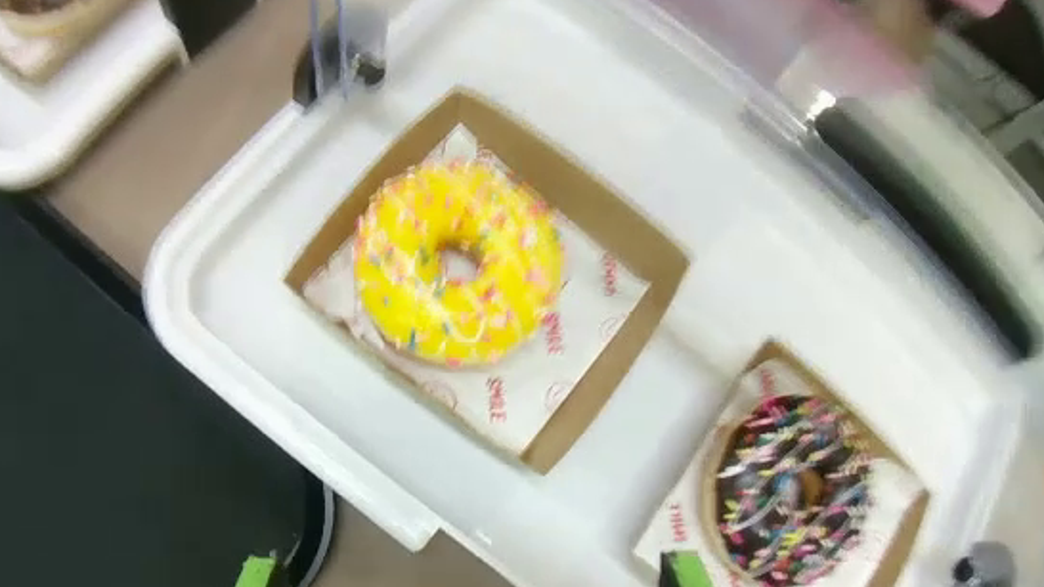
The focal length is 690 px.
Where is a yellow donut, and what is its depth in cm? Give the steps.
Position in the image: (465, 207)
Edge pixels: (356, 264), (561, 264)
Size in pixels = 561 - 356 = 205 px
True size ≈ 9.0 cm
Depth = focal length × true size / size in pixels = 690 × 9.0 / 205 = 30.3 cm
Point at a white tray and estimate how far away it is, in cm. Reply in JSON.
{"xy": [519, 27], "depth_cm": 36.1}
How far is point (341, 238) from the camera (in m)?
0.309
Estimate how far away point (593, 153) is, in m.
0.349
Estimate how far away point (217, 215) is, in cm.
30.4
